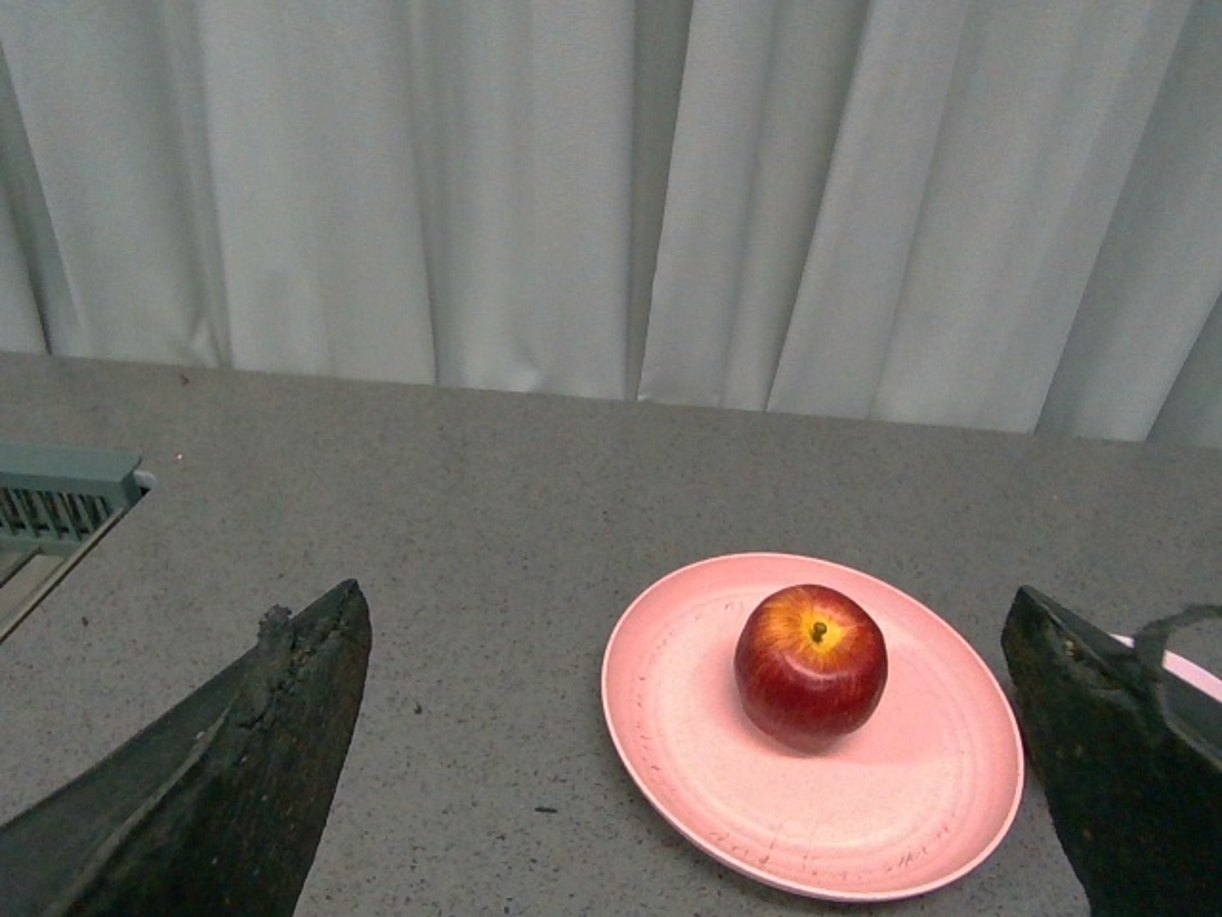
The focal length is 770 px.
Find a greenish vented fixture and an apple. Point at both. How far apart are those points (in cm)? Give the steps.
Greenish vented fixture: pixel (65, 495), depth ≈ 61.1 cm
Apple: pixel (812, 650), depth ≈ 38.2 cm
Offset across the image ≈ 54.6 cm
Depth offset = 61.1 - 38.2 = 22.9 cm
Straight-line distance = √(offset across the image² + depth offset²) = √(54.6² + 22.9²) = 59.2 cm
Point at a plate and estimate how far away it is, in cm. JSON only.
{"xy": [884, 816], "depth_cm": 38.2}
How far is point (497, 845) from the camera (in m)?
0.36
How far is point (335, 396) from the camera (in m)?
0.73
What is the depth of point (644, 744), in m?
0.41
